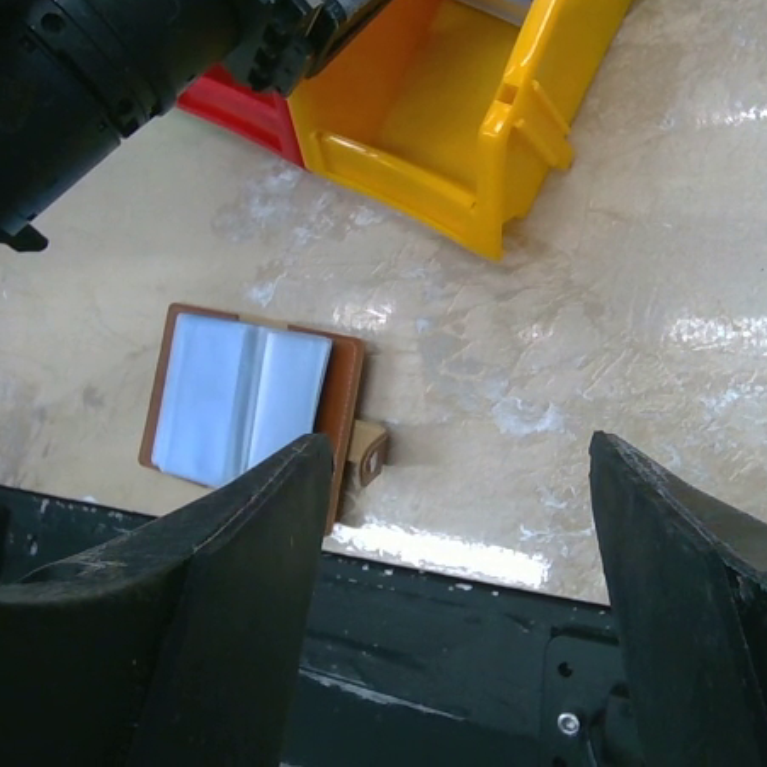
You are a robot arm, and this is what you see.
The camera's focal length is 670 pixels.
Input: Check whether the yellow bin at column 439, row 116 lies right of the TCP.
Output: no
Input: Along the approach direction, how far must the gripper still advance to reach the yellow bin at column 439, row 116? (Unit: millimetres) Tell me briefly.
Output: 238 millimetres or so.
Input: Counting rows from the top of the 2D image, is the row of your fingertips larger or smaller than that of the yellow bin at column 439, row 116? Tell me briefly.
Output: The row number is larger for the fingertips.
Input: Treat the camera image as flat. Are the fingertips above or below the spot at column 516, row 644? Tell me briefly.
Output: The fingertips appear above the spot at column 516, row 644 in the camera image.
